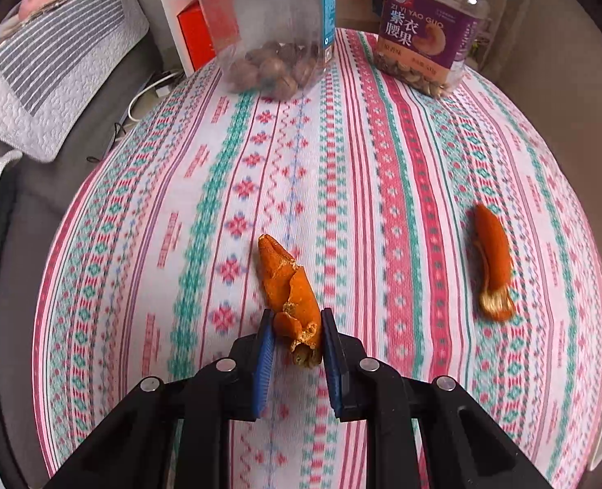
Operator: distance from camera to the point at (311,451)?
Robot: 10.2 centimetres.
Operator: Can you measure the point at (315,257) to the point at (491,337)?
Robot: 13.0 centimetres.
Operator: Report the depth value at the point at (315,257).
Robot: 14.5 centimetres.
